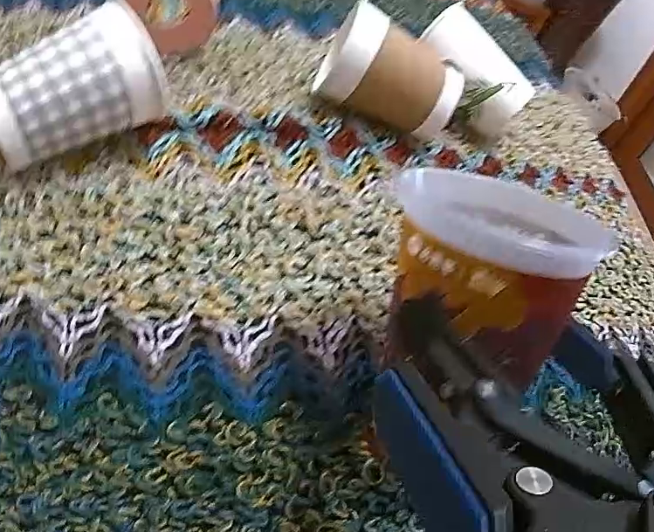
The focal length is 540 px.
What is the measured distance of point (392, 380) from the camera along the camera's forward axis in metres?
0.112

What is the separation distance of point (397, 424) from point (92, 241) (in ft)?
0.608

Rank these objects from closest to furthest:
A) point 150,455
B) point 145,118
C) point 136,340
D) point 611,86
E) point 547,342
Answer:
point 547,342 < point 150,455 < point 136,340 < point 145,118 < point 611,86

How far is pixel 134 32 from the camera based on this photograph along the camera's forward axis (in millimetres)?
224

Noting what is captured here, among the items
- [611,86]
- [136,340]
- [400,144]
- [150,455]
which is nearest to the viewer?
[150,455]

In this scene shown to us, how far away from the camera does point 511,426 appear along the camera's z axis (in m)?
0.133

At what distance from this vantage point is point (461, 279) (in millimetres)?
168

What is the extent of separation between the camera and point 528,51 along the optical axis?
52.2 cm

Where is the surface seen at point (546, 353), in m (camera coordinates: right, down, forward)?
(0.081, 0.032, 0.182)

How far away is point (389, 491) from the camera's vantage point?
0.228m

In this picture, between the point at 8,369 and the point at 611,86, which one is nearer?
the point at 8,369

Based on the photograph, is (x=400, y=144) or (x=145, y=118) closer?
(x=145, y=118)

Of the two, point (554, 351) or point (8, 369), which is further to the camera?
point (554, 351)

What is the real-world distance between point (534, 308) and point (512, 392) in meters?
0.032

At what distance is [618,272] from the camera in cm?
37.4

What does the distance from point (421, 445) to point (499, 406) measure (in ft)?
0.168

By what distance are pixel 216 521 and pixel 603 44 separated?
220.5 cm

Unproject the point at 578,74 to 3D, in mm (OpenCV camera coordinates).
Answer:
(999, -677, 1800)

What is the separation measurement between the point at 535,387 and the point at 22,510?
26.5cm

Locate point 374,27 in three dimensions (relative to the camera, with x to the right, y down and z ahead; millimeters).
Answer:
(34, -140, 301)

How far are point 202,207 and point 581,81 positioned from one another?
6.357 ft

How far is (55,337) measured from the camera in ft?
0.682

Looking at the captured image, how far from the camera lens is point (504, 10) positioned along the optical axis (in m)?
0.571
